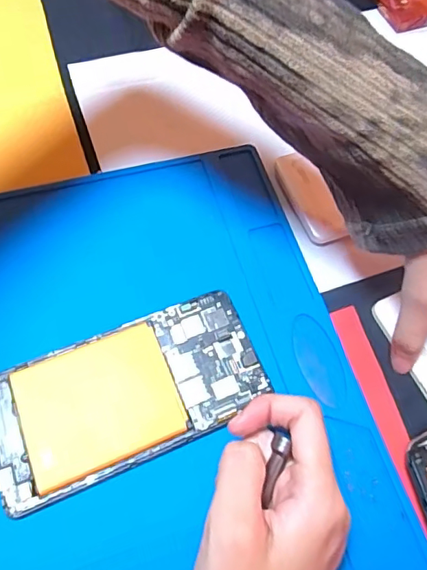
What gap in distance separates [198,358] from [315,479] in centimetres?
9.8

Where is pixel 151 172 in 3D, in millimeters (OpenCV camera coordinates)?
(-44, -80, 350)

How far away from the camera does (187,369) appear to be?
291mm

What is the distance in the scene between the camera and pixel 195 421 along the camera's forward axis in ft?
0.916

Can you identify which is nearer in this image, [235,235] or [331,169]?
[331,169]

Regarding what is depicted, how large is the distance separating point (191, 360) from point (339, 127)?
149 mm

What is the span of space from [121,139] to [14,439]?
8.33 inches

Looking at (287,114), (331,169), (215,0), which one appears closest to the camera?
(215,0)

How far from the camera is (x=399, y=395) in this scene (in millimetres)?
310

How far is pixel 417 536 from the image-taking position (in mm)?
274

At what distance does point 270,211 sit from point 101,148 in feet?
0.426

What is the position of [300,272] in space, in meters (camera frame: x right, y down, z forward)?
(0.057, -0.009, 0.330)

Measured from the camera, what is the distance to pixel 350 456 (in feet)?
0.938

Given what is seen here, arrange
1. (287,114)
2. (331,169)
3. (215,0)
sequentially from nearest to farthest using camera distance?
(215,0) < (287,114) < (331,169)

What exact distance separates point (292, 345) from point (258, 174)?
126 millimetres

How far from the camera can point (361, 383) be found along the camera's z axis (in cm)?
30.7

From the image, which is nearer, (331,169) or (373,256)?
(331,169)

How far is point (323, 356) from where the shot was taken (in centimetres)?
30.8

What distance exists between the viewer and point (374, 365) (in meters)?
0.316

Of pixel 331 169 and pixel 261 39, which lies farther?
pixel 331 169

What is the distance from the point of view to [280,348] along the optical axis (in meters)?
0.308

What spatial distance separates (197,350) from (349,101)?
0.157 meters

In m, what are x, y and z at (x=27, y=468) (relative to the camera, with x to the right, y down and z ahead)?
(-0.094, 0.092, 0.267)
